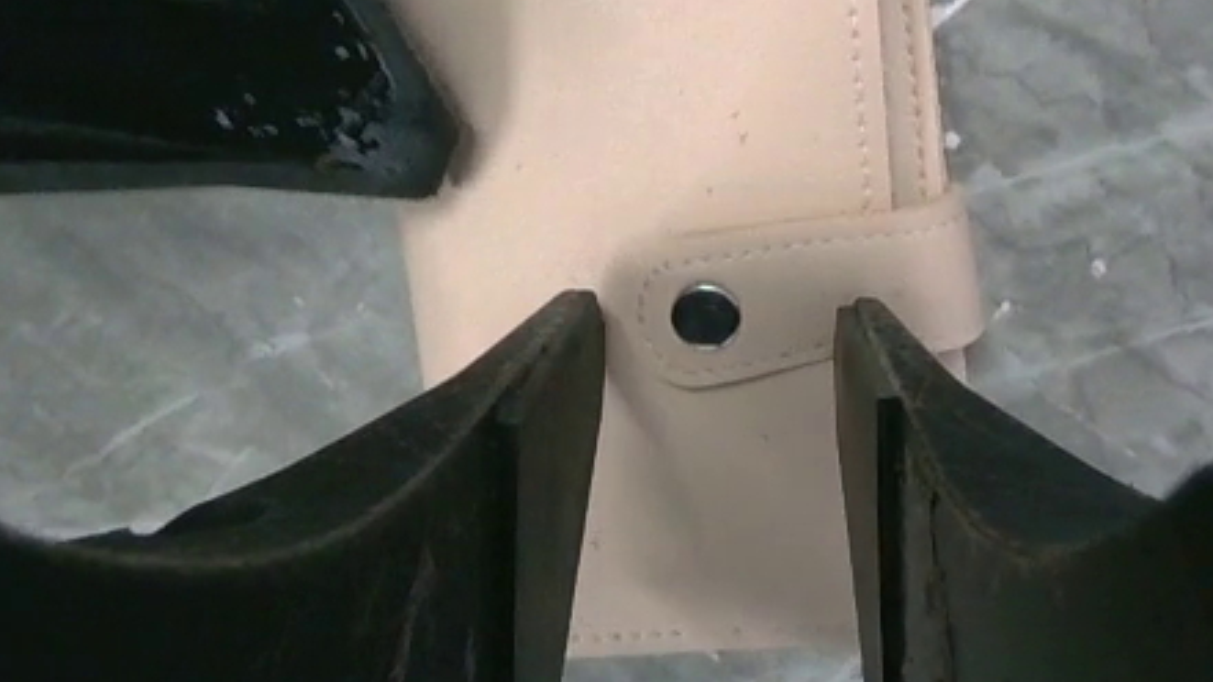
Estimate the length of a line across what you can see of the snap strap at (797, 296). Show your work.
True span ≈ 5.0 cm
Edges: (630, 325), (975, 267)
Span in the image = sqrt((975 - 630)^2 + (325 - 267)^2) = 350 px
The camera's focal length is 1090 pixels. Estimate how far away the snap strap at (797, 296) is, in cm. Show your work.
Distance from the camera = focal length * true span / span in the image = 1090 * 5.0 / 350 = 15.6 cm
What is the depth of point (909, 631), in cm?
8.0
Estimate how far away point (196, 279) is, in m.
0.177
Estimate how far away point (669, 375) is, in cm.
15.9
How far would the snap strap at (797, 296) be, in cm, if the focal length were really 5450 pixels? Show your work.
Distance from the camera = focal length * true span / span in the image = 5450 * 5.0 / 350 = 77.9 cm
